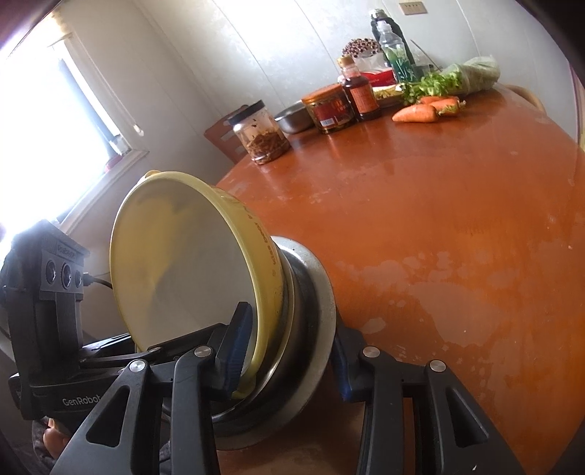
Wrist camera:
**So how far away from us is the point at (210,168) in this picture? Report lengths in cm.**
131.4 centimeters.

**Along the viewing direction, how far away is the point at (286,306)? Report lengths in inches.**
4.0 inches.

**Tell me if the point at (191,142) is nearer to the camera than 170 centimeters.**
Yes.

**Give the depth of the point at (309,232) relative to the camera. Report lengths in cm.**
24.6 centimeters.

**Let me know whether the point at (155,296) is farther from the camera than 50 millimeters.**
Yes.

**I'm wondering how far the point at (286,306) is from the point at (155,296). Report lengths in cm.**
9.3 centimeters.

